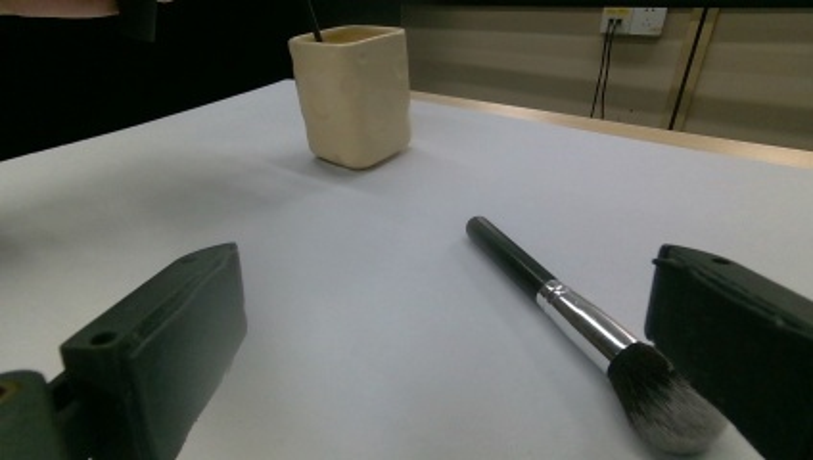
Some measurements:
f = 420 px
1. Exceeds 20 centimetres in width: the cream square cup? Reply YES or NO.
NO
